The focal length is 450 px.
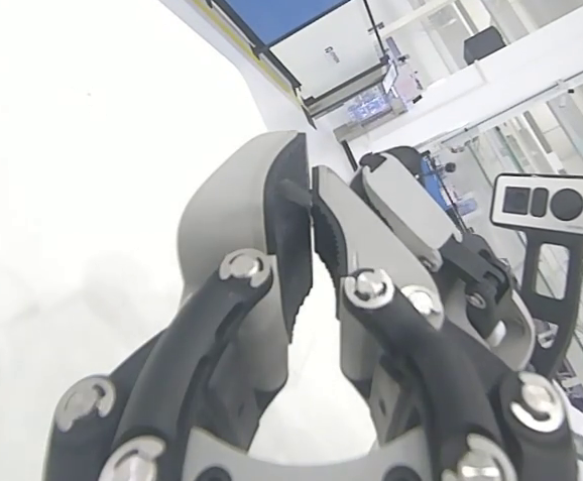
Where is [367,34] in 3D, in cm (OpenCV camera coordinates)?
(53.4, -142.8, 283.9)

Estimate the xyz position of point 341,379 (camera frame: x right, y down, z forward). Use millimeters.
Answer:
(61, 152, 571)

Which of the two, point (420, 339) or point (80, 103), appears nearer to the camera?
point (420, 339)

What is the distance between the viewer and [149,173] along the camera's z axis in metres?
0.360

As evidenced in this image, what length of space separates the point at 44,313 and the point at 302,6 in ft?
8.406

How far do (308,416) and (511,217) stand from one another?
277 mm

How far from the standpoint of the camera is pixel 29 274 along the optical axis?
0.760 ft

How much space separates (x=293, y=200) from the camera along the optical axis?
12.0 cm

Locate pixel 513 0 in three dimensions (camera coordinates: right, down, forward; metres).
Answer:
(2.251, -2.423, 4.040)

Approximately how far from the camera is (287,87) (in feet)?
10.420

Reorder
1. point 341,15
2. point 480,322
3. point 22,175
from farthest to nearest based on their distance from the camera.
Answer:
point 341,15, point 22,175, point 480,322

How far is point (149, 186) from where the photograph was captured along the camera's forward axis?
355 millimetres

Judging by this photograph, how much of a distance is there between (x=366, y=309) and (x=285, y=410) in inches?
13.79

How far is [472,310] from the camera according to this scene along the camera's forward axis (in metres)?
0.194

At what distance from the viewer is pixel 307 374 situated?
484 mm

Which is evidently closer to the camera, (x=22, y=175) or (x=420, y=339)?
(x=420, y=339)

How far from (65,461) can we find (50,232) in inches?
8.06

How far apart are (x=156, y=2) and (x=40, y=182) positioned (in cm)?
34.3

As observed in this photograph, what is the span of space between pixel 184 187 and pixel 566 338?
0.304 meters

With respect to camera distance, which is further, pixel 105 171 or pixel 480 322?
pixel 105 171

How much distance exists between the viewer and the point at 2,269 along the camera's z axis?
0.715ft

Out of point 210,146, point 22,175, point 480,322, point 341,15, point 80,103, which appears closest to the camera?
point 480,322

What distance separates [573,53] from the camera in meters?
2.687
